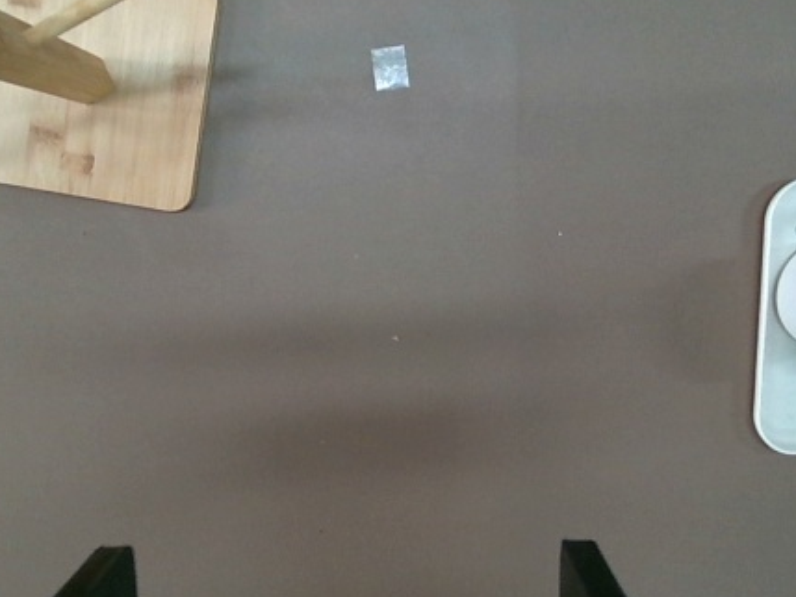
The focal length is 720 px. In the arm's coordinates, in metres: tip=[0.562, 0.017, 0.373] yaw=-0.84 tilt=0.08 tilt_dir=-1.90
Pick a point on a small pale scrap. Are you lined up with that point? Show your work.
Small pale scrap: pixel (388, 69)
Spot straight below the gripper: (363, 290)
Gap right in the picture ≈ 0.022 m
Gap up in the picture ≈ 0.161 m
Picture right, in the arm's axes = (cos(yaw), sin(yaw)) = (cos(-0.84), sin(-0.84)) = (0.667, -0.745)
Picture up, in the arm's axes = (-sin(yaw), cos(yaw)) = (0.745, 0.667)
Move = gap right × picture right + gap up × picture up = 0.022 × (0.667, -0.745) + 0.161 × (0.745, 0.667) = (0.135, 0.091) m
Target = tip + move = (0.562, 0.017) + (0.135, 0.091) = (0.697, 0.108) m
Distance to move = √(0.135² + 0.091²) = 0.163 m
Lined up (within 0.02 m)? 0.163 ≥ 0.02, so no
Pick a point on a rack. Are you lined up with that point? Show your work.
Rack: pixel (86, 78)
Spot straight below the gripper: (363, 290)
Gap right in the picture ≈ -0.172 m
Gap up in the picture ≈ 0.149 m
Picture right, in the arm's axes = (cos(yaw), sin(yaw)) = (cos(-0.84), sin(-0.84)) = (0.667, -0.745)
Picture up, in the arm's axes = (-sin(yaw), cos(yaw)) = (0.745, 0.667)
Move = gap right × picture right + gap up × picture up = -0.172 × (0.667, -0.745) + 0.149 × (0.745, 0.667) = (-0.004, 0.228) m
Target = tip + move = (0.562, 0.017) + (-0.004, 0.228) = (0.558, 0.245) m
Distance to move = √((-0.004)² + 0.228²) = 0.228 m
Lined up (within 0.02 m)? 0.228 ≥ 0.02, so no
